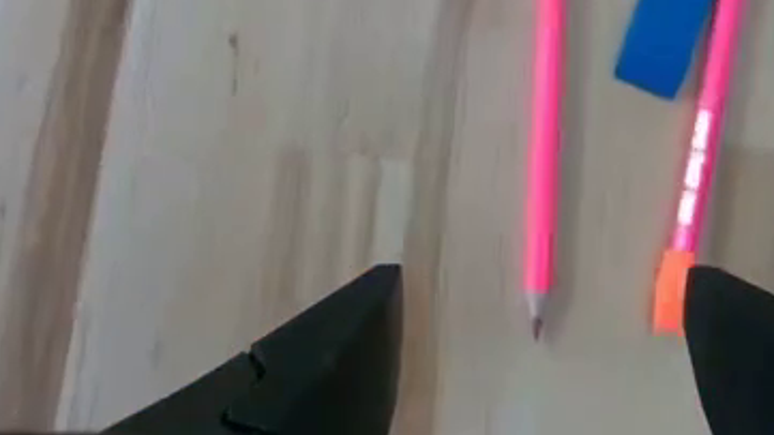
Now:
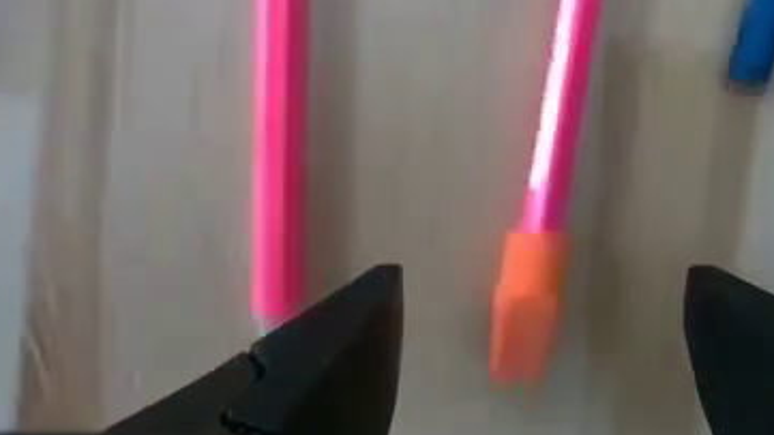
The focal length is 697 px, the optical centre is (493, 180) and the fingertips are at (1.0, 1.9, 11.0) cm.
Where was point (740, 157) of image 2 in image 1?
out of view
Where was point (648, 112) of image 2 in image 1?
[742, 186]
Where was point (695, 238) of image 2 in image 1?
[765, 267]
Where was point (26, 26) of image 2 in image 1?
[406, 122]
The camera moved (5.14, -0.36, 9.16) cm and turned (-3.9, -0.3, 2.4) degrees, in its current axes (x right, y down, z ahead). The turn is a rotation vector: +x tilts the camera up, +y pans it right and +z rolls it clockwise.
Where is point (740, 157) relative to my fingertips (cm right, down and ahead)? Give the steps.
In image 1: out of view, so can't triangulate
Depth by eye ~ 12.9 cm
Right of the camera = (x - centre x) * depth / focal length = (740 - 493) * 12.9 / 697 = 4.6 cm
Down from the camera = (y - centre y) * depth / focal length = (157 - 180) * 12.9 / 697 = -0.4 cm
Offset = (right, down, depth) - fingertips = (4.6, -0.4, 12.9) - (1.0, 1.9, 11.0) = (3.6, -2.3, 1.9) cm
Would the fingertips close on that exact spot? no
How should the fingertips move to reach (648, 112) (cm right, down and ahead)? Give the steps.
In image 1: (742, 186)
Lens distortion: small
With the camera's turn undone = (742, 186) rotated by (3.9, 0.3, -2.4) degrees = (746, 128)
Shift in x = 746 - 648 = 98 px
Pixels from centre = 746 - 493 = 253 px
Depth = (focal length * move right - pixels from centre * move ahead) / shift = (697 * 5.14 - 253 * 9.16) / 98 = (3582.58 - 2317.48) / 98 = 1265.1 / 98 = 12.9 cm
Right of the camera = (x - centre x) * depth / focal length = (648 - 493) * 12.9 / 697 = 2.9 cm
Down from the camera = (y - centre y) * depth / focal length = (112 - 180) * 12.9 / 697 = -1.3 cm
Offset = (right, down, depth) - fingertips = (2.9, -1.3, 12.9) - (1.0, 1.9, 11.0) = (1.9, -3.2, 1.9) cm
Would the fingertips close on that exact spot? no
